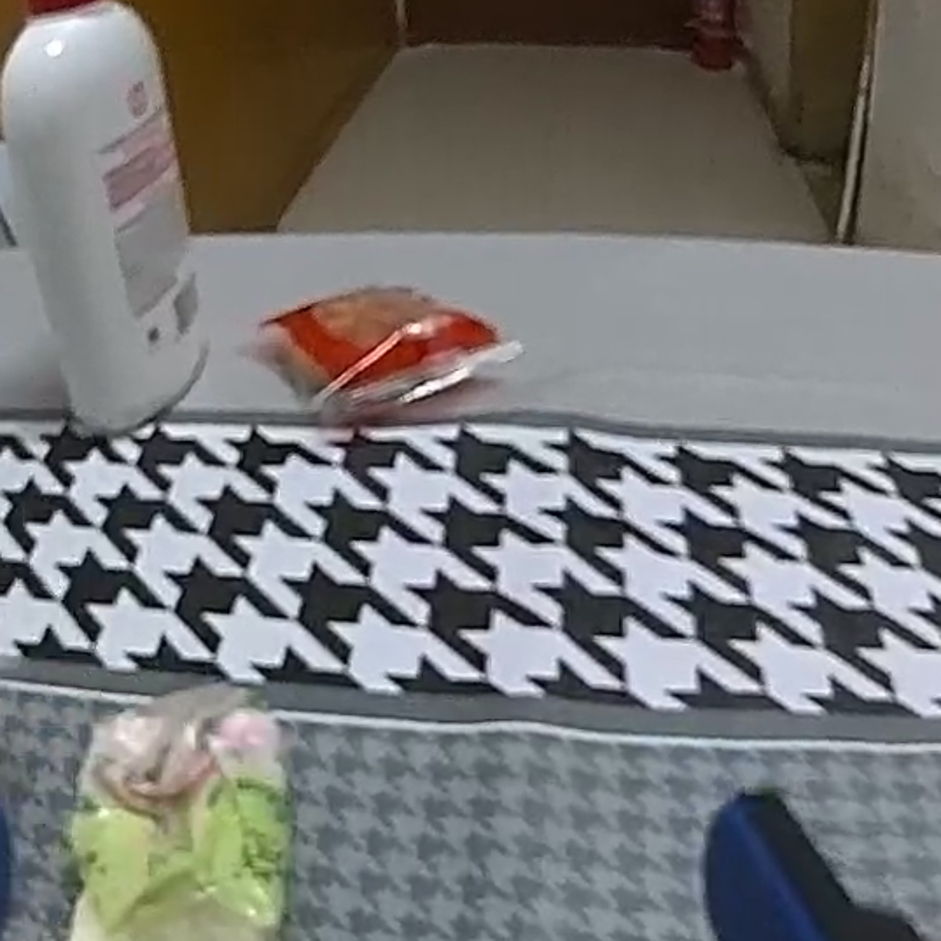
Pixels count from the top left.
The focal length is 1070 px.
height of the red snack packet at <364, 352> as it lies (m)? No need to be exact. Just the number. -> 0.03
